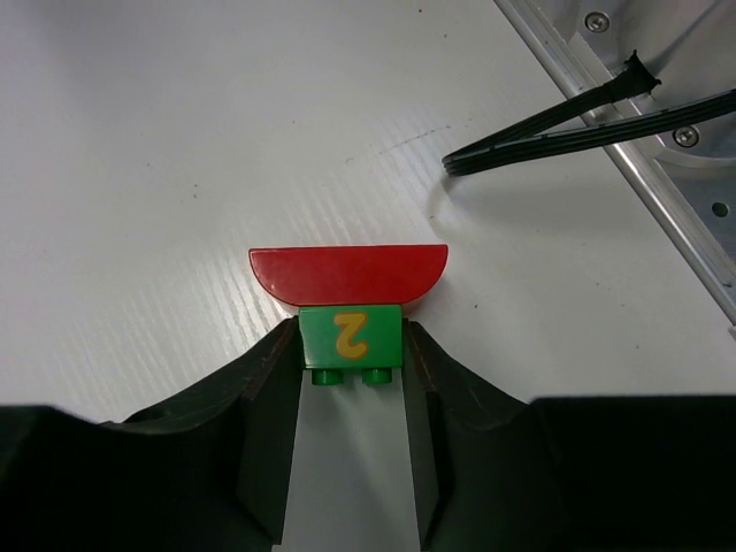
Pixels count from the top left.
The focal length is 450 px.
Work out which of the green lego at pixel 350,336 and the aluminium rail at pixel 679,173 is closer to the camera.
green lego
Tell me the distance from the camera to the red half-round lego at pixel 349,276. Measure in m. Digits only.
0.141
Camera-to-point at 403,236 range? Measure in m. Digits only.
0.177
Depth to the point at 599,360, please. Measure in m. Digits only.
0.167
Is it the case that the point at 36,167 lies farther from the camera than the point at 344,353? Answer yes or no.
Yes.
Please determine how far apart the point at 36,167 and the aluminium rail at pixel 679,173 are. Measure in m. Digits only.
0.256
